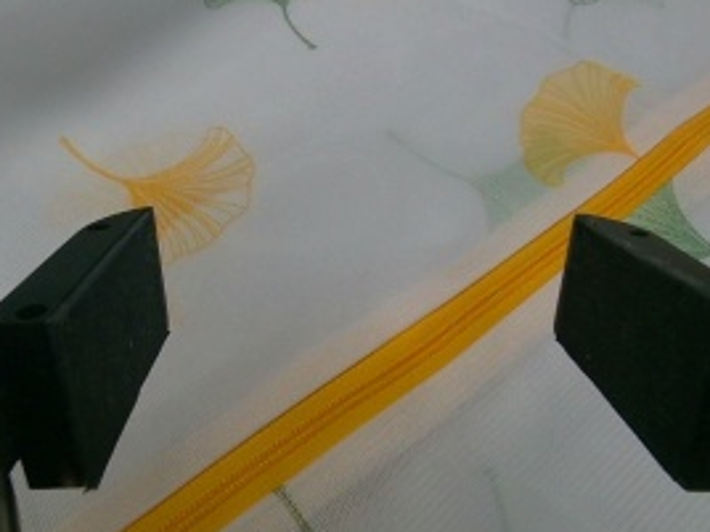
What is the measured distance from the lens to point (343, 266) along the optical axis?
6.04 inches

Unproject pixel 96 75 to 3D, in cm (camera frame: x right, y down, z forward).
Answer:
(-8.7, -6.4, 18.8)

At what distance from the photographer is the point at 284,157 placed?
0.564 ft

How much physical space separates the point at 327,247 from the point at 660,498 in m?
0.10

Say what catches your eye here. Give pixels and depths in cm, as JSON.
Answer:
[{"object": "zipper", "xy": [425, 342], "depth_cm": 14.3}]

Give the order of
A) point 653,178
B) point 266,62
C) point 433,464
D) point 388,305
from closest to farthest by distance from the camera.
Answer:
1. point 433,464
2. point 388,305
3. point 653,178
4. point 266,62

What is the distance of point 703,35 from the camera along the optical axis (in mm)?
206

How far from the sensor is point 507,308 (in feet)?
0.49

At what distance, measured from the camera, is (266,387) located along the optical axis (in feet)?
0.44

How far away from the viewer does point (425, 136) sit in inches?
7.02

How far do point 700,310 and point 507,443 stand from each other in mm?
65

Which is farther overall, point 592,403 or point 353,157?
point 353,157

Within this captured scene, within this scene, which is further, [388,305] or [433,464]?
[388,305]

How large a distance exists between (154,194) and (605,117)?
140 millimetres

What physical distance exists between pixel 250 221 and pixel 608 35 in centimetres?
14.4

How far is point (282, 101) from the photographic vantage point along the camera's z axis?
18.4cm

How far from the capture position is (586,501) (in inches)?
4.96

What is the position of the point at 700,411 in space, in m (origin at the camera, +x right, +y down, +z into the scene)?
(0.044, 0.019, 0.076)
